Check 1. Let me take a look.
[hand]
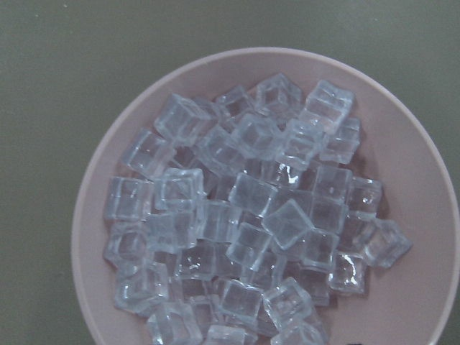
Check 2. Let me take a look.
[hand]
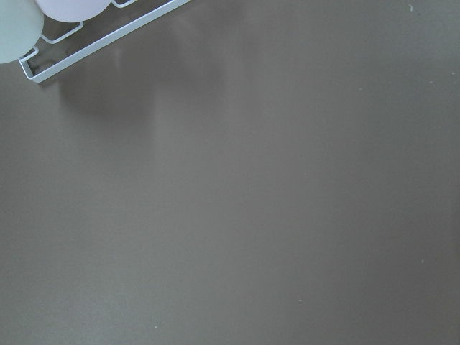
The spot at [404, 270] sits 35.2 centimeters from the camera.
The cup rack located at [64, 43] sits 38.4 centimeters from the camera.
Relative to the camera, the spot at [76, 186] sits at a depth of 38.1 centimeters.
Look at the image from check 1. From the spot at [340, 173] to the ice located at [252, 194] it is 5.6 centimeters.
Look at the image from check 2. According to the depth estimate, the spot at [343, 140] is 36.1 centimeters from the camera.
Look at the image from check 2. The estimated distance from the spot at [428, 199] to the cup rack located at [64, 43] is 43.9 centimeters.
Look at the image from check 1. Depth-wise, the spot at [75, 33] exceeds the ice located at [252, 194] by 7.8 centimeters.
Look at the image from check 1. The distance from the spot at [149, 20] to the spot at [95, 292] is 22.4 centimeters.
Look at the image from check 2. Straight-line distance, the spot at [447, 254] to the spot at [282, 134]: 21.4 centimeters.
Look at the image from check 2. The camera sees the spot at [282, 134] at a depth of 36.6 centimeters.
